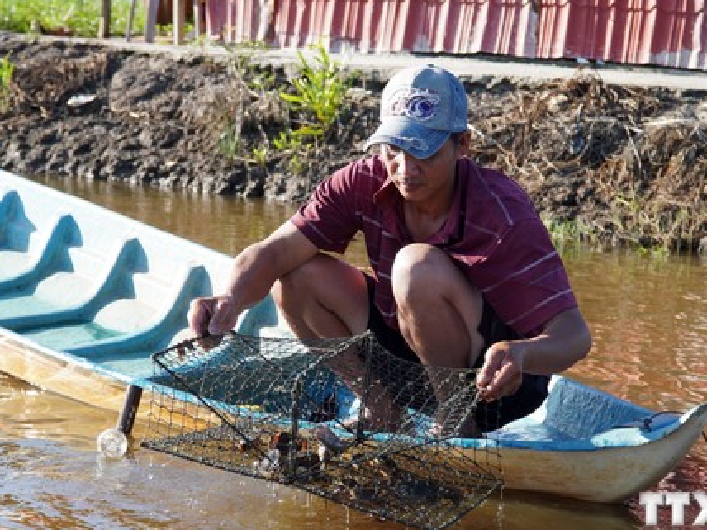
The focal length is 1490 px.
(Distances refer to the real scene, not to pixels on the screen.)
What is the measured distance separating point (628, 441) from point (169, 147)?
7.47 metres

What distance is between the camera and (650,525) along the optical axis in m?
4.53

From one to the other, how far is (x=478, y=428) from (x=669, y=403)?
1641mm

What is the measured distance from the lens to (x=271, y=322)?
5498 millimetres

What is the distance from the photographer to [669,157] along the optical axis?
9.70 metres

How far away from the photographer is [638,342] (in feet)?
22.7

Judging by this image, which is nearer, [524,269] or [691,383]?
[524,269]

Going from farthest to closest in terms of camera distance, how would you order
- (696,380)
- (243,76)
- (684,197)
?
(243,76)
(684,197)
(696,380)

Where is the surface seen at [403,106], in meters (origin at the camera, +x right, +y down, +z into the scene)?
(0.14, -0.45, 4.22)

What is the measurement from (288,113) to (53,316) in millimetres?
5106

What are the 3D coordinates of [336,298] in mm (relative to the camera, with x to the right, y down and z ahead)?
(-54, 103, 4630)

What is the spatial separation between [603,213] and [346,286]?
5155 mm

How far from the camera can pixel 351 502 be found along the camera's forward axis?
4.19 meters

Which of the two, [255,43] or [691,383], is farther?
[255,43]

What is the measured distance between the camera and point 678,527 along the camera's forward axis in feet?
14.8

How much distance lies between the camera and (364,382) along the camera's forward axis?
4383 millimetres

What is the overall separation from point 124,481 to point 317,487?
0.78 m

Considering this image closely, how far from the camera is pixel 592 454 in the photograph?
4.30 metres

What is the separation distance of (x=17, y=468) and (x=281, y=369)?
3.10ft

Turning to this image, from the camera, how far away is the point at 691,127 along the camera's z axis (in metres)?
9.77

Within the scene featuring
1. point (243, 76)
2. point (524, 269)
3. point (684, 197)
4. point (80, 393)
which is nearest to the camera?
point (524, 269)

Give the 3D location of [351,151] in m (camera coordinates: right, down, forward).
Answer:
(-0.02, -0.81, 10.56)
